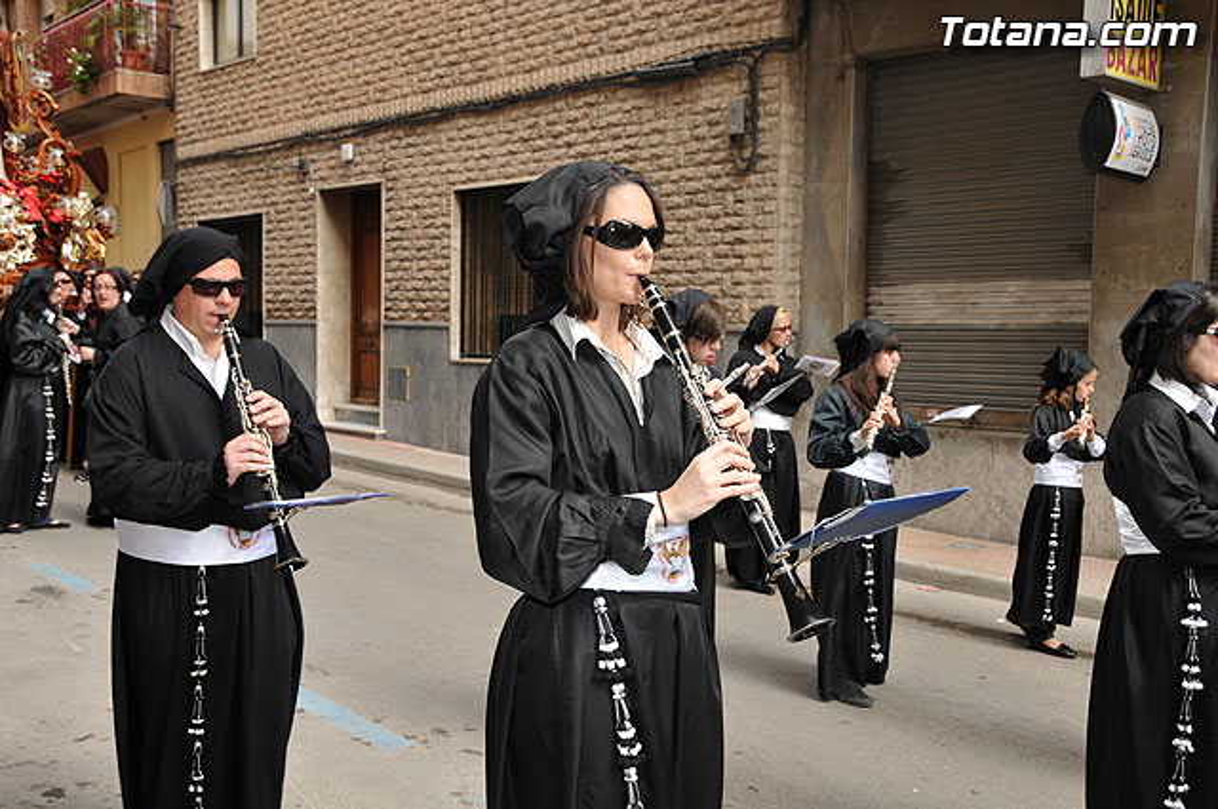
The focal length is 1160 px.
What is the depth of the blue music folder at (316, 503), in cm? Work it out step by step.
Edge pixels: (245, 509), (387, 496)
Real size: about 38.5 cm
Size in pixels = sqrt((387 - 245)^2 + (509 - 496)^2) = 143 px
Distance from the camera = focal length * real size / size in pixels = 1160 * 38.5 / 143 = 312.3 cm
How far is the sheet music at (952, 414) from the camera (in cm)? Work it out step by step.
Edge pixels: (928, 419), (982, 409)
Real size: about 29.4 cm
Size in pixels = sqrt((982 - 928)^2 + (419 - 409)^2) = 55 px
Distance from the camera = focal length * real size / size in pixels = 1160 * 29.4 / 55 = 620.1 cm
